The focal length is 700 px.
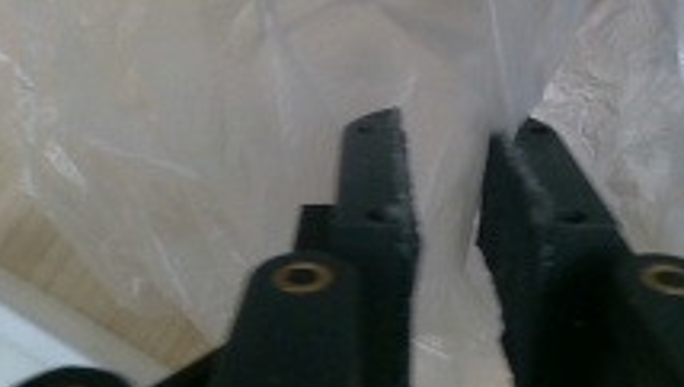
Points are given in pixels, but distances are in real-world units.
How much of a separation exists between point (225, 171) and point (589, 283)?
141 millimetres

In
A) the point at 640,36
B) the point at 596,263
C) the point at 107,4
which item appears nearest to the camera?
the point at 596,263

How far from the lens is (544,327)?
8.0cm

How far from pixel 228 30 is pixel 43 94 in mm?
59

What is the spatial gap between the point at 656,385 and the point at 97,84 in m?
0.189

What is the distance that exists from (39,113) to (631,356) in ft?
0.622

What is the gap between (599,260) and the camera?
7.7 cm

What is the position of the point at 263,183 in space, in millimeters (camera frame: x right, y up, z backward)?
(-22, 3, -200)

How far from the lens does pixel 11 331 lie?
0.391ft

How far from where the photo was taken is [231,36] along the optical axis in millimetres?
210

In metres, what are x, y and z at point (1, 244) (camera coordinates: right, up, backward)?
(-0.097, -0.014, -0.207)

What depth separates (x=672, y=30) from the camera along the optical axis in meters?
0.191

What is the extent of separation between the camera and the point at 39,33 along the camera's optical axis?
0.216m

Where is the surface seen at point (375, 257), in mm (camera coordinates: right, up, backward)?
(4, -7, -81)

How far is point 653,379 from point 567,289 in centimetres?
1.7

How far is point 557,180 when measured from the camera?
0.289 ft

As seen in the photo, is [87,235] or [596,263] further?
[87,235]

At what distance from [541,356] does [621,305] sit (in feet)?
0.047

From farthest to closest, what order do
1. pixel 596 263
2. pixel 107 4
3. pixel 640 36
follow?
pixel 107 4 → pixel 640 36 → pixel 596 263

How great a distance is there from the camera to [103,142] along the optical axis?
208 millimetres

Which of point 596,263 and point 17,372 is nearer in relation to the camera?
point 596,263

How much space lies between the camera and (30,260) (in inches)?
8.09
